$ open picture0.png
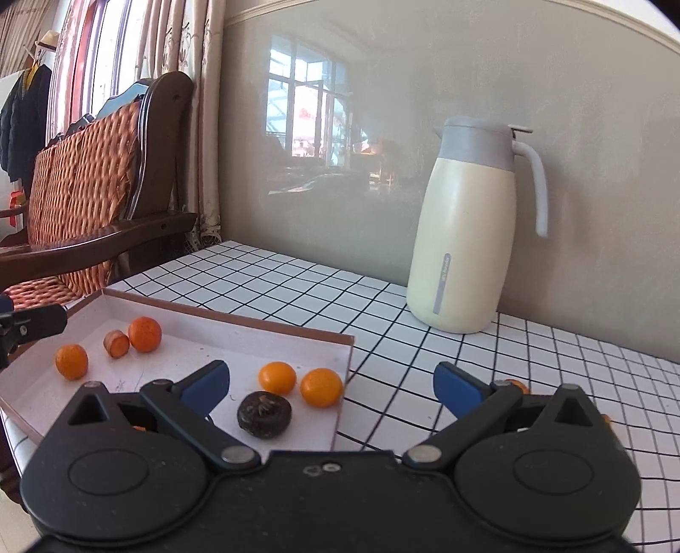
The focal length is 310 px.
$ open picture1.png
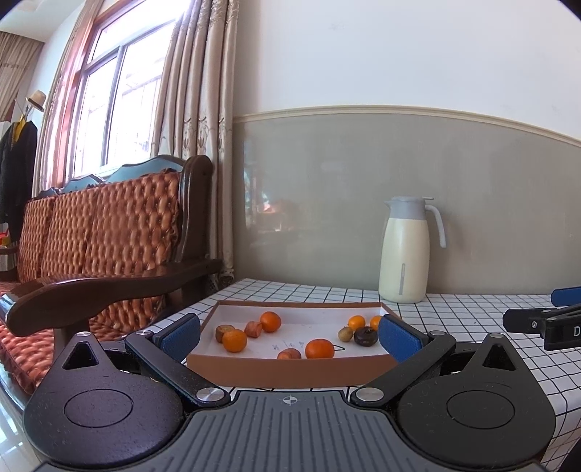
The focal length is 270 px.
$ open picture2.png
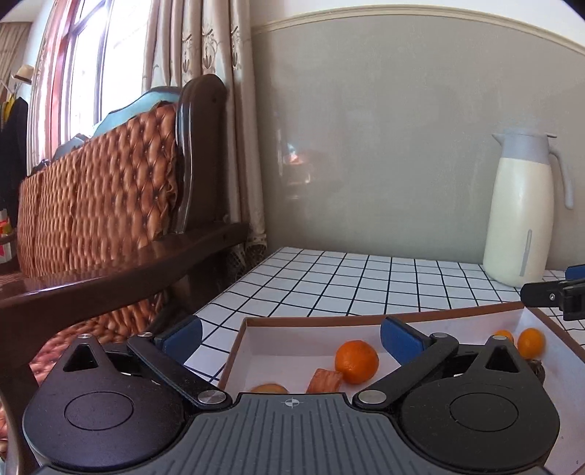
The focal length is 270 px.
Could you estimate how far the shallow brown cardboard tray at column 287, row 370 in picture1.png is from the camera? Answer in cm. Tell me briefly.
31.9 centimetres, roughly.
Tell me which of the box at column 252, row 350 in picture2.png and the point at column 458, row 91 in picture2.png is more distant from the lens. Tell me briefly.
The point at column 458, row 91 in picture2.png, by depth.
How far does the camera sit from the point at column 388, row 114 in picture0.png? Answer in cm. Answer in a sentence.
Its depth is about 48.1 centimetres.
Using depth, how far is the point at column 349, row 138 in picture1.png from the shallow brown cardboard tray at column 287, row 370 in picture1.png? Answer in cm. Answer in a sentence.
That's roughly 72.1 centimetres.
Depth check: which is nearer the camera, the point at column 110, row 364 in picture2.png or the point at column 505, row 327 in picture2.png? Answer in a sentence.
That's the point at column 110, row 364 in picture2.png.
